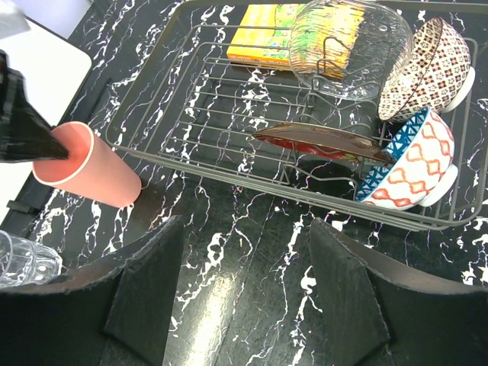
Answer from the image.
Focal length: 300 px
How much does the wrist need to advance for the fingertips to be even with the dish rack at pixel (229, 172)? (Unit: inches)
8.6
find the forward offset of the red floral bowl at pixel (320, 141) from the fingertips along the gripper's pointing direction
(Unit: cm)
12.5
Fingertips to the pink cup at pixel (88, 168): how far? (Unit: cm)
27.8
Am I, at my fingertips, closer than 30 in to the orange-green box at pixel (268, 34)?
Yep
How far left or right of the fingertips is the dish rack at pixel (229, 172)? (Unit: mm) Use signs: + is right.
-23
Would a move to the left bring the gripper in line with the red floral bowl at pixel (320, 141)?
Nope
